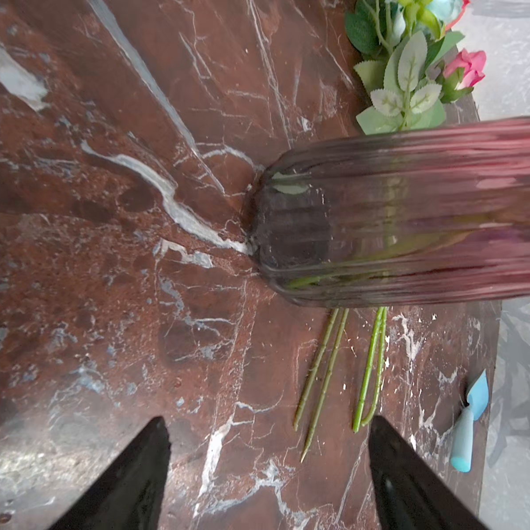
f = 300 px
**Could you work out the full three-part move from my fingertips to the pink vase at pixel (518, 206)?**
3.5 in to the right, 2.3 in up and 1.5 in forward from the fingertips.

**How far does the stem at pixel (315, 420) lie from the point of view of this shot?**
Somewhere near 9.6 in.

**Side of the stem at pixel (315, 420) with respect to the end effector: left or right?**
The stem at pixel (315, 420)? right.

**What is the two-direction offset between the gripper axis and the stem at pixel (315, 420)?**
In the gripper's own frame, pointing the fingers straight at the stem at pixel (315, 420) calls for a shift of 1.6 in to the right and 5.1 in down.

